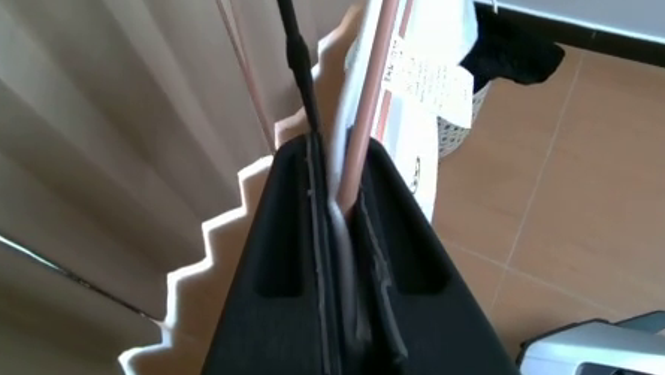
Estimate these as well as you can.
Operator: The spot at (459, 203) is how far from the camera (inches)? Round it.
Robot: 56
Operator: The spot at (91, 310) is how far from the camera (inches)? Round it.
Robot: 40
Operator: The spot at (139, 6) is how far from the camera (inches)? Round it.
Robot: 31
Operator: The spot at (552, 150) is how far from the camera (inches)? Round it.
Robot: 57
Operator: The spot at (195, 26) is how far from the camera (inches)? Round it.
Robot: 37
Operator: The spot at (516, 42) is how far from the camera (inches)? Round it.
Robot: 47
